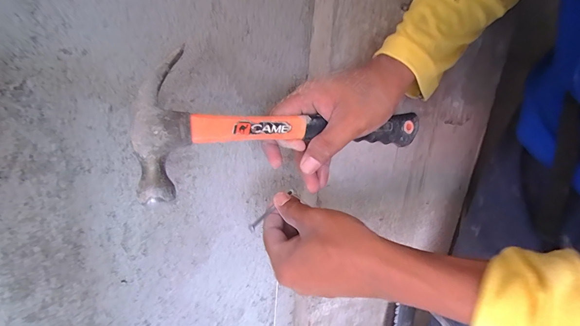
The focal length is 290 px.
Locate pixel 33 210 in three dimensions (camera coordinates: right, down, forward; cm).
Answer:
(-27.3, 5.1, 30.9)

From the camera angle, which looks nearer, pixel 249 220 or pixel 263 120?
pixel 263 120

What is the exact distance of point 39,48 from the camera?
0.865 feet

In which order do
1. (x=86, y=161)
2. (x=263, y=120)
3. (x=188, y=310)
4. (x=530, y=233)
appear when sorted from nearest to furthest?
1. (x=263, y=120)
2. (x=86, y=161)
3. (x=530, y=233)
4. (x=188, y=310)

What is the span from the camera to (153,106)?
212mm

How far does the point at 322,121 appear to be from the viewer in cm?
27.9

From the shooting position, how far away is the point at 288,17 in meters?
0.340

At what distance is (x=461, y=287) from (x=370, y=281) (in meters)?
0.058

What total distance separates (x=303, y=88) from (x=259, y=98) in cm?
10.9

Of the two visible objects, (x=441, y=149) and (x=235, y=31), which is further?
(x=441, y=149)

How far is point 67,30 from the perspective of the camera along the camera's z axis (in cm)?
26.8

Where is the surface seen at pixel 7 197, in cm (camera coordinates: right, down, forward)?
(-28.8, 3.5, 29.6)

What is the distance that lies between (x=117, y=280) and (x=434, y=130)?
0.481 meters

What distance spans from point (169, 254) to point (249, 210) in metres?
0.119

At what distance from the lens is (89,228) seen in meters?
0.336

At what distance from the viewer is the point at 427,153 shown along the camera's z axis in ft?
1.436

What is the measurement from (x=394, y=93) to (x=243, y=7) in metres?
0.188

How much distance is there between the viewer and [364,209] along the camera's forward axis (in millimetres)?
429

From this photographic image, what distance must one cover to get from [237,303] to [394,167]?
32.4 centimetres

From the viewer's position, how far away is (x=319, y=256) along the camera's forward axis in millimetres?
230

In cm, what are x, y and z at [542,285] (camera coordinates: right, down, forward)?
(14.7, 7.1, 16.9)

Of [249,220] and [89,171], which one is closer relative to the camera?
[89,171]

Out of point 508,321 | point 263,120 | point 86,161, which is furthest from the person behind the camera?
point 86,161
